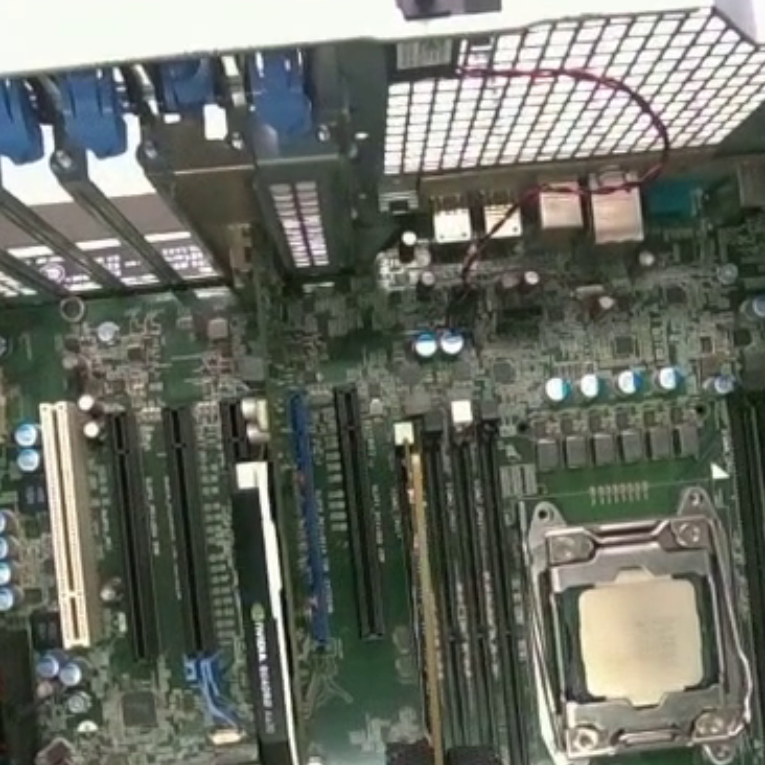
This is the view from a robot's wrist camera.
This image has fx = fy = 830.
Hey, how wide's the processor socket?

7.4 centimeters wide.

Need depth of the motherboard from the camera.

It's roughly 30.0 centimeters from the lens.

